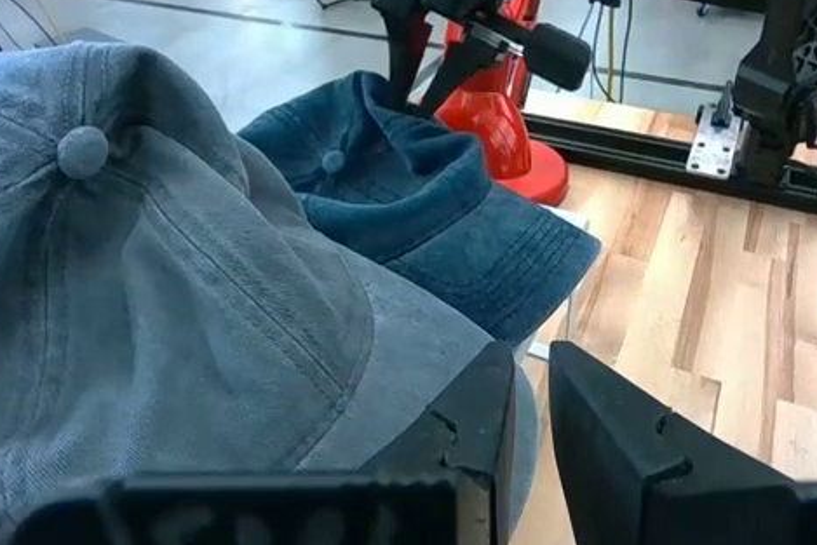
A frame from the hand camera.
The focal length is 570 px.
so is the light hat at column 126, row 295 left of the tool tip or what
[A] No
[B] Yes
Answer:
B
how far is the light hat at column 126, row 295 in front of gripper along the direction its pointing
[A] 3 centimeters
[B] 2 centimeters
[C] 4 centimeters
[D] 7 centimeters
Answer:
D
